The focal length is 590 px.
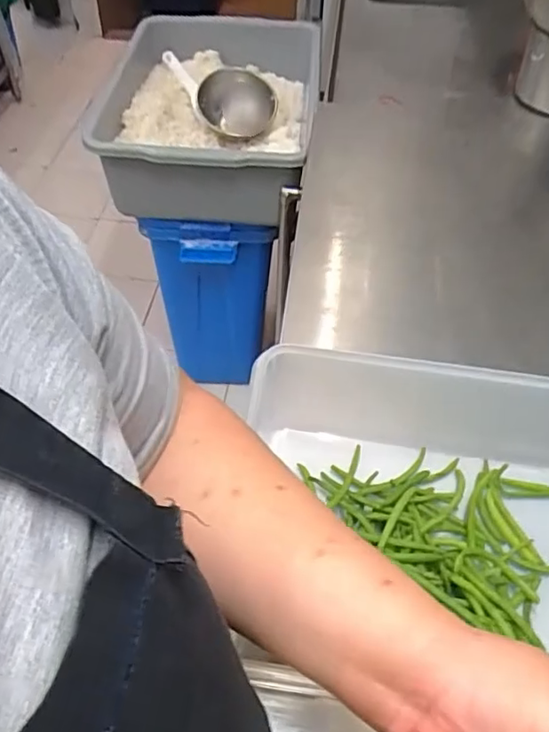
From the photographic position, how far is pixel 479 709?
0.233 metres

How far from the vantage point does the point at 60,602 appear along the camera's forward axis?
16.5 centimetres

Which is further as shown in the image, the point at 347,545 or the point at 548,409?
the point at 548,409

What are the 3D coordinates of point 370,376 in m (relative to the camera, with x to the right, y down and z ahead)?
(0.081, 0.010, 0.499)

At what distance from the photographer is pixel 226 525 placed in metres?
0.302

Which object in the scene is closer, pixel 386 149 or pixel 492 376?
pixel 492 376

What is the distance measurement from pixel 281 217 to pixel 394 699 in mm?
986

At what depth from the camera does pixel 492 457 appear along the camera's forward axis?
543 mm

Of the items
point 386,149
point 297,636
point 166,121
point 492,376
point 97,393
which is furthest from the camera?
point 166,121

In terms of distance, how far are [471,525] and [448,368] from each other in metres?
0.138

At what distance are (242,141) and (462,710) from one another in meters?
1.163

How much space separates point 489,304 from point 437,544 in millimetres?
468

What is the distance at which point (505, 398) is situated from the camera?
19.49 inches

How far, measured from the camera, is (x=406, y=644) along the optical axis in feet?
0.835

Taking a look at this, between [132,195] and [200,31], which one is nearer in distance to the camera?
[132,195]

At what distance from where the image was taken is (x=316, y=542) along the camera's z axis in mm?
293

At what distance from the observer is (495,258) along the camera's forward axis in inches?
32.02

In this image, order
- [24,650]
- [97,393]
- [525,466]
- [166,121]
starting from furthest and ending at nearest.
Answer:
[166,121], [525,466], [97,393], [24,650]

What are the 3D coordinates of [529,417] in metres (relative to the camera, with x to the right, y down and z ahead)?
(0.217, 0.045, 0.506)

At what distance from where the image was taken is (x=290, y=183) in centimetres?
106.8

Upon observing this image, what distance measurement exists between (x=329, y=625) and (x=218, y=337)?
1.130 metres

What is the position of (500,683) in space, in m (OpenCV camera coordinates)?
(0.093, 0.132, 0.237)

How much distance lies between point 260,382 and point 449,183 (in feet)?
1.481
